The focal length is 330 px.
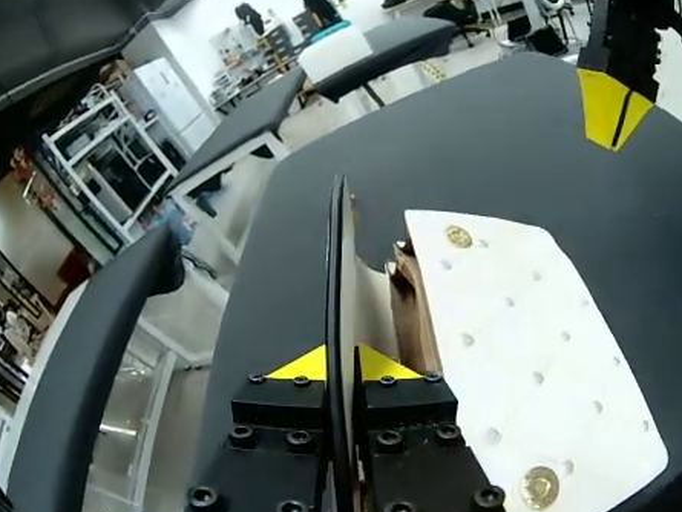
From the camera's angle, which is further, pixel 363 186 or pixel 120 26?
pixel 120 26

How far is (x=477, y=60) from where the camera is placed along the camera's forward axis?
2715 millimetres

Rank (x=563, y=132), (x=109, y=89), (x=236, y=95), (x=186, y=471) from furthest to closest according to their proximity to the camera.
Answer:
(x=236, y=95) → (x=109, y=89) → (x=186, y=471) → (x=563, y=132)

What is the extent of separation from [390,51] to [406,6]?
3761 mm

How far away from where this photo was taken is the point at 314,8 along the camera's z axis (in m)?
3.597

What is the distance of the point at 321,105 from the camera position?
4304 mm

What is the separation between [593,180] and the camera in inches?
10.50

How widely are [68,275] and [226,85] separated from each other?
3933 millimetres

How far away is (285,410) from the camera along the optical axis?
0.077 m

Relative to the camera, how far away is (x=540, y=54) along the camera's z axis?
0.515 meters

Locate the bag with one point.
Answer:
[527, 345]

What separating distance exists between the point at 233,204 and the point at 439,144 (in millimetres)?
2998

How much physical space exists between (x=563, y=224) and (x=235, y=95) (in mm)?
5444

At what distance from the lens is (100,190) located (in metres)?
2.706

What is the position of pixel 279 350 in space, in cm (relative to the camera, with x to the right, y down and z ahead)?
(-6.8, 10.6, 35.0)

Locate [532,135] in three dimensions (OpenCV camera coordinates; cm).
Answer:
(26.3, -16.0, 36.6)

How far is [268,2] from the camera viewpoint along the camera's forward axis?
3928 mm

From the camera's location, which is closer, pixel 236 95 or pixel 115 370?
pixel 115 370
